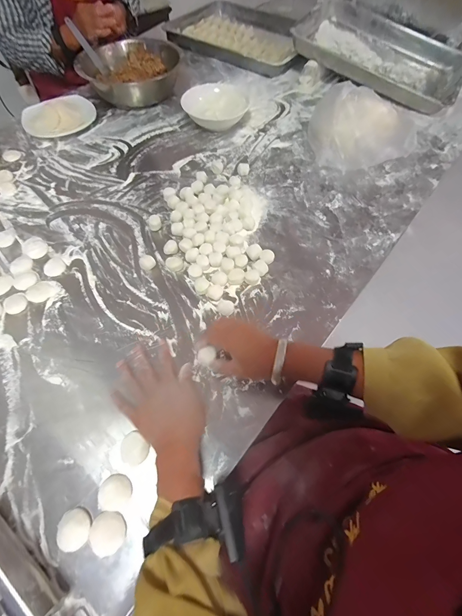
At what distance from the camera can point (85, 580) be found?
314 millimetres

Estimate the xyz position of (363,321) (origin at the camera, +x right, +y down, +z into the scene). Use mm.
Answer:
(1145, 116, 2430)

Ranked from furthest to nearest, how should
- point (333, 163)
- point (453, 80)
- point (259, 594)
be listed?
point (453, 80) > point (333, 163) > point (259, 594)

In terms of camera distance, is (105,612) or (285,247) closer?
(105,612)

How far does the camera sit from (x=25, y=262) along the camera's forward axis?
1.699 ft

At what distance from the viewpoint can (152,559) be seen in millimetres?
258

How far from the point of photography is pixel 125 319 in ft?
1.532

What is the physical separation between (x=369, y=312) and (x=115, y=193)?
2.256 metres

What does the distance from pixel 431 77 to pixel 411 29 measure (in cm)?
19.3

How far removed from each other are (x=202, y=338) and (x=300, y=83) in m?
0.867

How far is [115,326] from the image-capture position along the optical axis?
461 millimetres

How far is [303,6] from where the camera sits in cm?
112.3

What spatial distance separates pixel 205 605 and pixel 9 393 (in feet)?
1.211

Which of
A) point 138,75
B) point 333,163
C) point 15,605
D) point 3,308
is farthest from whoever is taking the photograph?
point 138,75

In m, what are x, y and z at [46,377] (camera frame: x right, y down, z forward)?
(-0.273, 0.103, 0.420)

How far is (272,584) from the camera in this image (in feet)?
1.056

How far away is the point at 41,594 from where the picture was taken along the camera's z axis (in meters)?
0.286

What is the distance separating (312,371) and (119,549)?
1.003 feet

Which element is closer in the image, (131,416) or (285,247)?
(131,416)

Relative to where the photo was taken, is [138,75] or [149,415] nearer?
[149,415]

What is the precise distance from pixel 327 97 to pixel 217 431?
76.9 cm

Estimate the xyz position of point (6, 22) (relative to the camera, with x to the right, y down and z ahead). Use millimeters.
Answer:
(-615, -785, 776)

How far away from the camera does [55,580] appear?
0.314m
